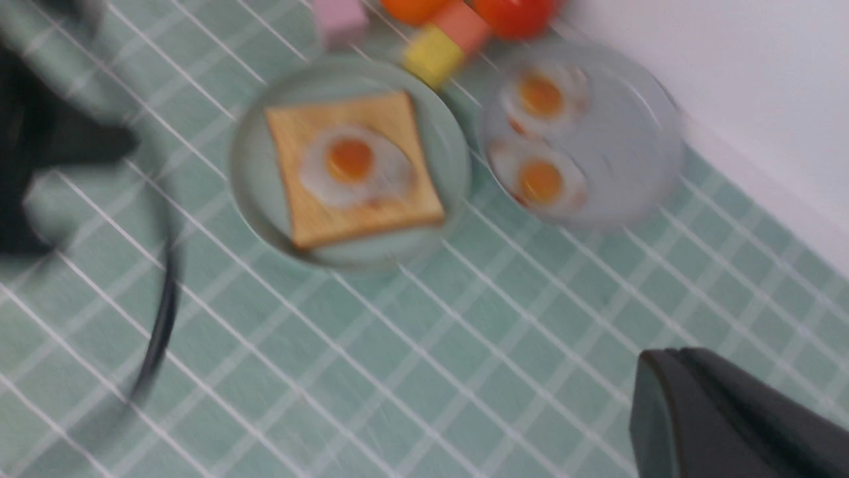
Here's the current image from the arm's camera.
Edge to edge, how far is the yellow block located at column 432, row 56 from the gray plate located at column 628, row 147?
about 1.4 inches
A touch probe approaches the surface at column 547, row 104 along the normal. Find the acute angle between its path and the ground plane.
about 88°
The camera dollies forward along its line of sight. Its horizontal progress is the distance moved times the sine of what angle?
about 20°
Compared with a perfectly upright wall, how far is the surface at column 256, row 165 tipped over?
about 86°
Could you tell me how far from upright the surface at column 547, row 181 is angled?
about 86°
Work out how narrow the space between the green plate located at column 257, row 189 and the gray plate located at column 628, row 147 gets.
about 0.8 inches
